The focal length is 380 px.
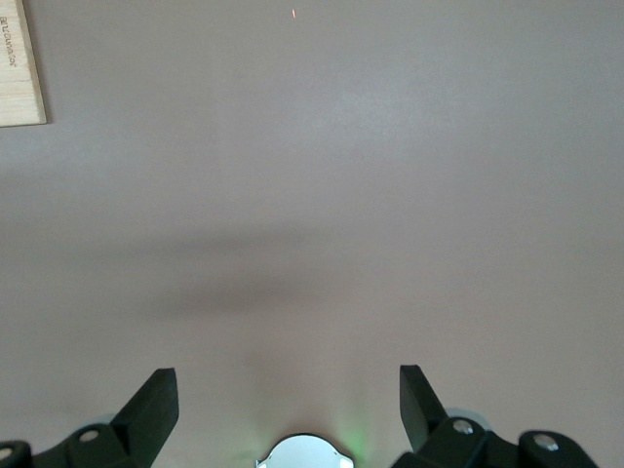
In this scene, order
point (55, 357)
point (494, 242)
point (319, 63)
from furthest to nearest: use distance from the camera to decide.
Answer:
point (55, 357), point (494, 242), point (319, 63)

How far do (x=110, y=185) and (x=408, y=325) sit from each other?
567 mm

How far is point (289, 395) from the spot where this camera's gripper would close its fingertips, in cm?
59.6

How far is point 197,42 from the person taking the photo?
22.95 inches

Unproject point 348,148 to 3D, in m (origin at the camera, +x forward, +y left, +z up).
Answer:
(0.613, -0.055, 0.141)

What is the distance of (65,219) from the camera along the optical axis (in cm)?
64.4

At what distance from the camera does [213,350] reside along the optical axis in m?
0.69

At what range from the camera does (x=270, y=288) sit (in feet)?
2.18

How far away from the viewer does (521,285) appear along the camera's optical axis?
2.151 feet

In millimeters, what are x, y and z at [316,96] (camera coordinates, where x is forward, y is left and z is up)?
(596, -3, 221)

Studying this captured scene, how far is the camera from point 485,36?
57.4 cm

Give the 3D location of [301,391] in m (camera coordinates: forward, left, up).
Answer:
(0.705, 0.024, -0.292)

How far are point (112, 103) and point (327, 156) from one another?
356 millimetres

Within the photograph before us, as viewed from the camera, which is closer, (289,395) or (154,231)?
(154,231)

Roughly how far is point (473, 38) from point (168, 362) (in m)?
0.76

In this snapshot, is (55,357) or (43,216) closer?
(43,216)

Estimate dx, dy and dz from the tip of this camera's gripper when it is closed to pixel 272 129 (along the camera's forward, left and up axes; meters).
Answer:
(0.444, 0.057, 0.231)

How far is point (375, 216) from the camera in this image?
635mm

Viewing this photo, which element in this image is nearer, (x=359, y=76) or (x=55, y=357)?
(x=359, y=76)

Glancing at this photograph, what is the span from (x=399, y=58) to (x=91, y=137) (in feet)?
1.68

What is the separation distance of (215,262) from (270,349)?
188mm

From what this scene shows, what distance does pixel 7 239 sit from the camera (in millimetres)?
652

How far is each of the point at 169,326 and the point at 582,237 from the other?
739mm

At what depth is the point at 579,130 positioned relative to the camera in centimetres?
60.0

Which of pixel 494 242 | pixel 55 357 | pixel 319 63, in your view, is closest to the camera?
pixel 319 63

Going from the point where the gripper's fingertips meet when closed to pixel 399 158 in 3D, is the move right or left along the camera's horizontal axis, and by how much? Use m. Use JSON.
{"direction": "right", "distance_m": 0.149}

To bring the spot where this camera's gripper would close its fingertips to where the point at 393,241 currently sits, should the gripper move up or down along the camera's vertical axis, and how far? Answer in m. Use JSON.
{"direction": "up", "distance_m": 0.050}
